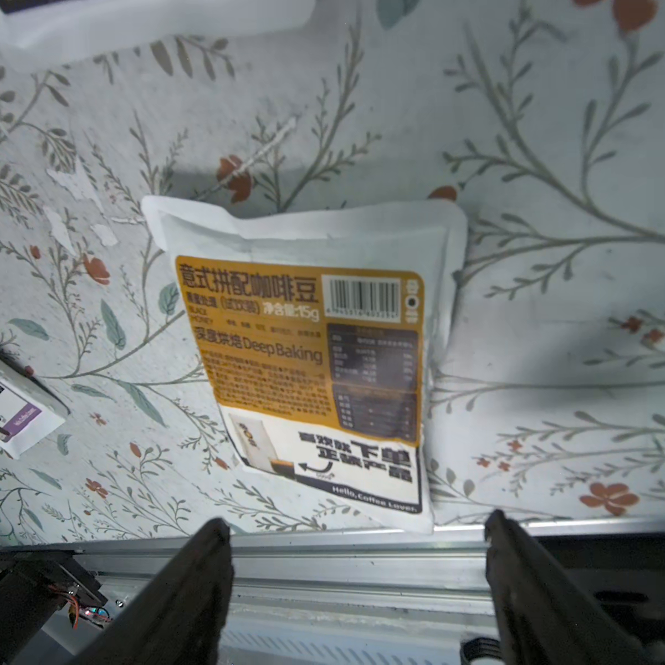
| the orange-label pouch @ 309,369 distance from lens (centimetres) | 12.8 |
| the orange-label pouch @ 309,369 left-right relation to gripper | left |
